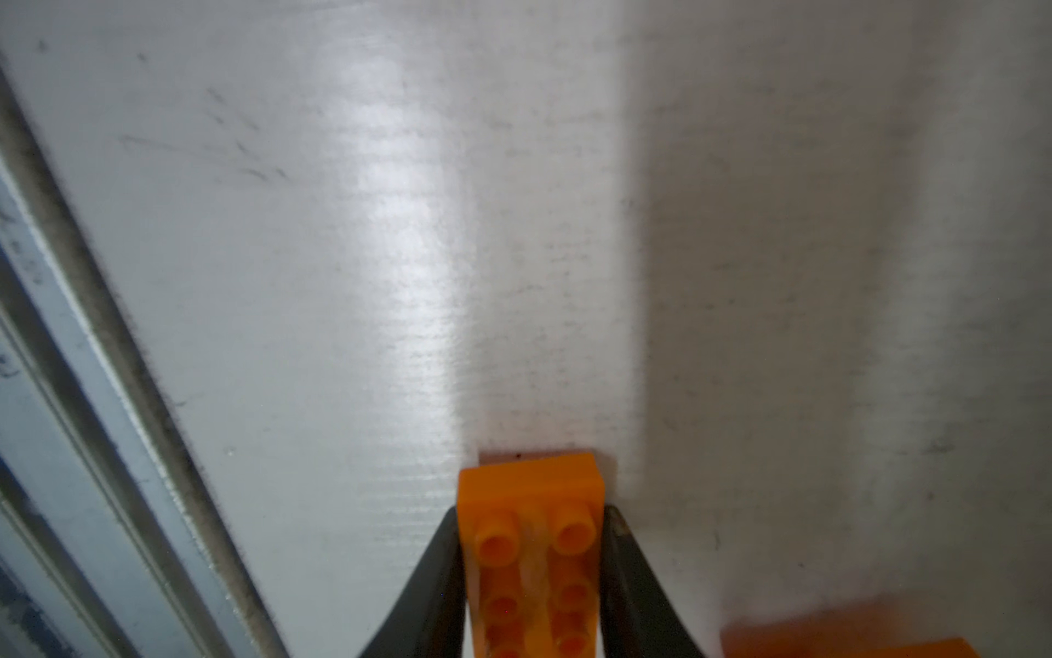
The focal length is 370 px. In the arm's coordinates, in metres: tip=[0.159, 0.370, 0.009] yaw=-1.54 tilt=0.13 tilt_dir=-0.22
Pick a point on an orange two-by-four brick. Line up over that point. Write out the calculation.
Orange two-by-four brick: at (527, 505)
Where the gripper would land: (537, 532)
Error right in the picture ~ -0.002 m
Error up in the picture ~ 0.017 m
Picture right, in the arm's axes = (cos(yaw), sin(yaw)) = (cos(-1.54), sin(-1.54)) = (0.031, -1.000)
Picture up, in the arm's axes = (-sin(yaw), cos(yaw)) = (1.000, 0.031)
Move = error right * picture right + error up * picture up = -0.002 * (0.031, -1.000) + 0.017 * (1.000, 0.031) = (0.017, 0.003) m
New position = tip + move = (0.159, 0.370) + (0.017, 0.003) = (0.176, 0.373) m
Distance to move = sqrt(0.017**2 + 0.003**2) = 0.017 m
Lined up before moving (within 0.02 m)? 0.017 < 0.02, so yes
